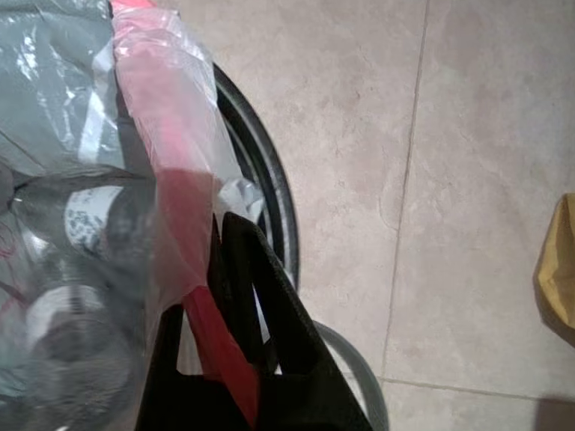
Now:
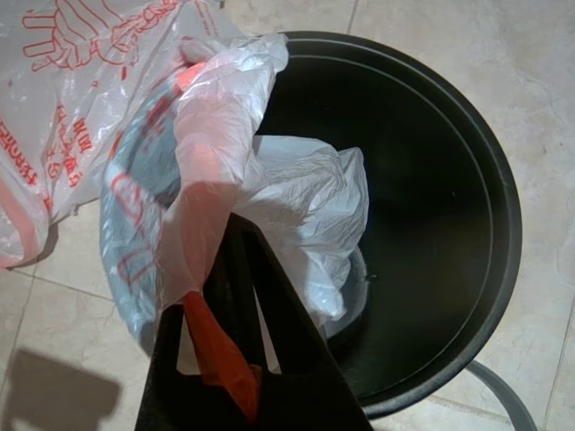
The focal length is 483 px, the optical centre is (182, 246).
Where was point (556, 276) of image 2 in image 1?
[380, 223]
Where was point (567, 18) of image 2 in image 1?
out of view
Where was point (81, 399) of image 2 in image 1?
out of view
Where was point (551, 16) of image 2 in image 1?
out of view
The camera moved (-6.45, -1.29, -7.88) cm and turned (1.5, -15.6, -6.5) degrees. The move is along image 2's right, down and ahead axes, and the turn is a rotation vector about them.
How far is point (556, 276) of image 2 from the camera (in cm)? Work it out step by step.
In image 1: (380, 223)
Lens distortion: too large to triangulate
Depth by eye ≈ 51.0 cm
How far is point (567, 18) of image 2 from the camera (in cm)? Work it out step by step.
In image 1: out of view, so can't triangulate
Depth by eye ≈ 50.8 cm
